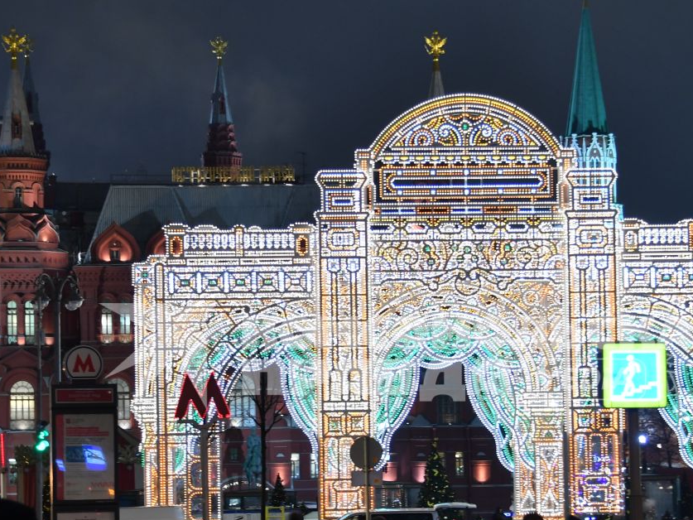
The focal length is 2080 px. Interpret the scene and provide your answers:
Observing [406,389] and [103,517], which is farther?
[406,389]

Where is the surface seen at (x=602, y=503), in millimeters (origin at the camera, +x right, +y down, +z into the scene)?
(7508, 7152, 60743)

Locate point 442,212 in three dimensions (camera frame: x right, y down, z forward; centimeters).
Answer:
(287, -142, 6235)

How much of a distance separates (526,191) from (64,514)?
3153 cm

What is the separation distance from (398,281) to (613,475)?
8.63 meters

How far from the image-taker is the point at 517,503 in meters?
64.6

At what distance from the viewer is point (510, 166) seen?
6235cm

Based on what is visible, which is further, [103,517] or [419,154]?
[419,154]

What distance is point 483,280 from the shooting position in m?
62.7

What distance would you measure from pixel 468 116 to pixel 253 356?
9662mm

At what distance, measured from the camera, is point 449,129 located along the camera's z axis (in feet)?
203

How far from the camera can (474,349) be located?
216 ft

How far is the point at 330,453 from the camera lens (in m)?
61.3

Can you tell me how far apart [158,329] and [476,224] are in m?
9.96

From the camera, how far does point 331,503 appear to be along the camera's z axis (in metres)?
60.2

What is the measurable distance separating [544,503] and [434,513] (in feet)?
32.5

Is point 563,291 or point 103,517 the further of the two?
point 563,291

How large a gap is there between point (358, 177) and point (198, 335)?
22.2ft

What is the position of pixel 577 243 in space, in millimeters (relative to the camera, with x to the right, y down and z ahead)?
(6968, -515, 62776)

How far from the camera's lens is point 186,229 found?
61884 mm

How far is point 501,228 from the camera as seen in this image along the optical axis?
62370mm
